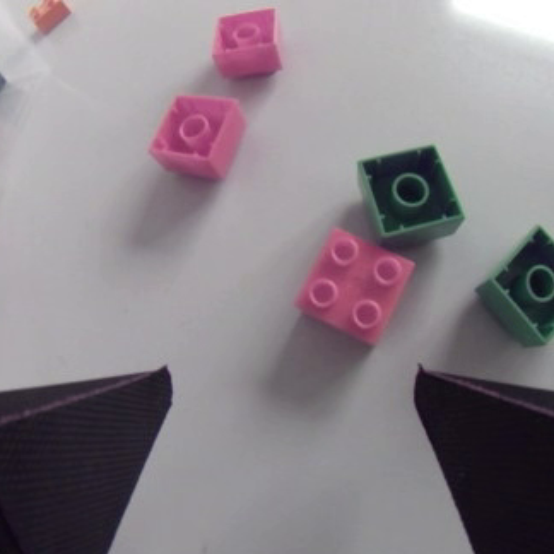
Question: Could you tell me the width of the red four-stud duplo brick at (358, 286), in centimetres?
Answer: About 3 cm.

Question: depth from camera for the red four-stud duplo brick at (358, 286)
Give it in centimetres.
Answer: About 13 cm.

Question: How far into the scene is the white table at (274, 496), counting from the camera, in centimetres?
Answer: About 14 cm.

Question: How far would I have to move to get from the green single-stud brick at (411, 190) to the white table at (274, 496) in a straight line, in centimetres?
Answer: About 13 cm.

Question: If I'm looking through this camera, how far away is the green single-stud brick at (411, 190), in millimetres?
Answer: About 138 mm.

